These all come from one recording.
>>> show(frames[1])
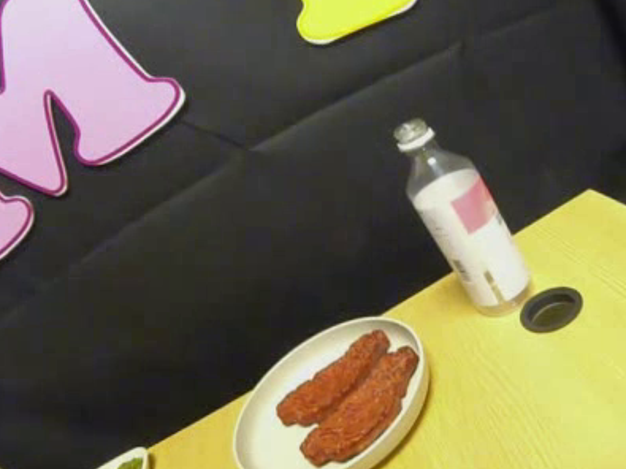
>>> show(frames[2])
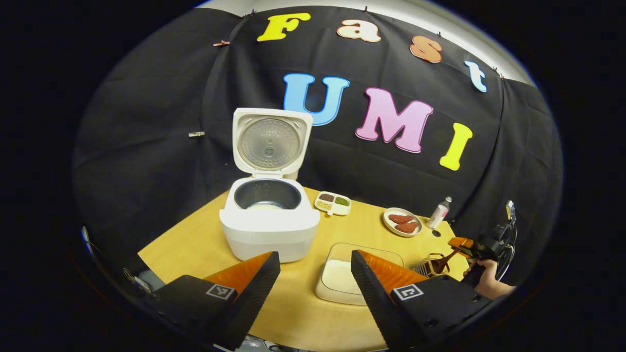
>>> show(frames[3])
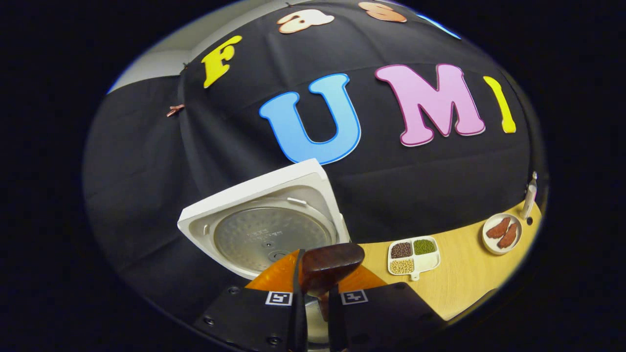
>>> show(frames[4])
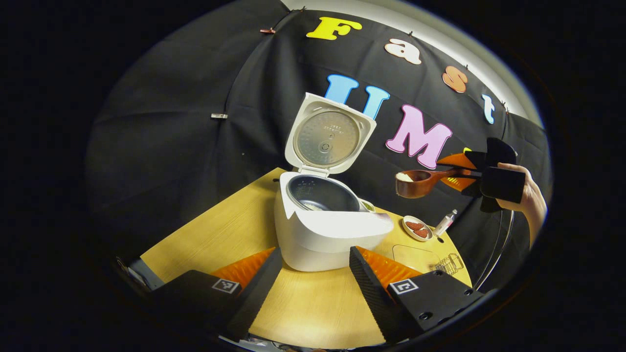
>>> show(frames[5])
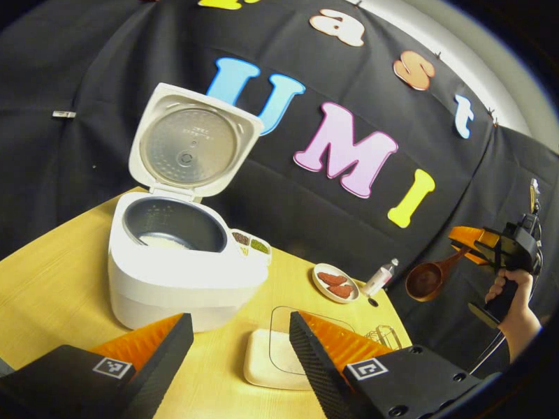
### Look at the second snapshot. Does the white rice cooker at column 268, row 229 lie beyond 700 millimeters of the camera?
no

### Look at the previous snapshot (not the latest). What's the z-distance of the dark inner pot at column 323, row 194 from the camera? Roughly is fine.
Close to 503 millimeters.

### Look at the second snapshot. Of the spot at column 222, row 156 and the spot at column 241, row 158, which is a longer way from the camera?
The more distant is the spot at column 222, row 156.

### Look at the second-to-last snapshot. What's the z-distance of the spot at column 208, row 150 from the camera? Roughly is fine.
It's about 717 millimeters away.

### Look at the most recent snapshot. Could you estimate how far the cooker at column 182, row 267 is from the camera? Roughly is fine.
The cooker at column 182, row 267 sits about 237 millimeters away.

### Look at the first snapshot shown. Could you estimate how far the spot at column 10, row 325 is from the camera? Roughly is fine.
592 millimeters or so.

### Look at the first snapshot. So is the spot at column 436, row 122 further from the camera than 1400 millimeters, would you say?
no

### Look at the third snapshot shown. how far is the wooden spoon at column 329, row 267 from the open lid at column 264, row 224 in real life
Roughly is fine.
~145 millimeters

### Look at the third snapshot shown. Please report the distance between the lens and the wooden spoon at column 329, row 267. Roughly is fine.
Depth: 64 millimeters.

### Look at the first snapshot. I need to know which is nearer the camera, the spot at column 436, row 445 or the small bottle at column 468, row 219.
The spot at column 436, row 445 is nearer.

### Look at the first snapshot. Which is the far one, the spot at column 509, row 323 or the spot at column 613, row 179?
Probably the spot at column 613, row 179.

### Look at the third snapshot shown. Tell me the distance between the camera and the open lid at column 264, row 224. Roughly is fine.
About 189 millimeters from the camera.

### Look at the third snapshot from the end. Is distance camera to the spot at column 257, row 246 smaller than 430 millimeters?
yes

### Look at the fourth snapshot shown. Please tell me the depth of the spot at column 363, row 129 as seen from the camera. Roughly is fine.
It's 439 millimeters away.

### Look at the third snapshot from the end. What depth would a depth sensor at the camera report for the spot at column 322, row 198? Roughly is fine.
It's about 181 millimeters away.

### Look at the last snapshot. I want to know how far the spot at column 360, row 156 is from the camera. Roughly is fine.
It's 799 millimeters away.

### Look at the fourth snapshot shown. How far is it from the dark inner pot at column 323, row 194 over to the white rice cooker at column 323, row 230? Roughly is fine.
About 281 millimeters apart.

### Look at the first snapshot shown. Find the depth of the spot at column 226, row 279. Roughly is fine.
The camera is 623 millimeters from the spot at column 226, row 279.

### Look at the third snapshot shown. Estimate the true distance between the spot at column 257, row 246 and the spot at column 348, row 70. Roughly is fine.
It's about 546 millimeters.

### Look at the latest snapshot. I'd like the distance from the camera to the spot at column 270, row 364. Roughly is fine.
Around 302 millimeters.

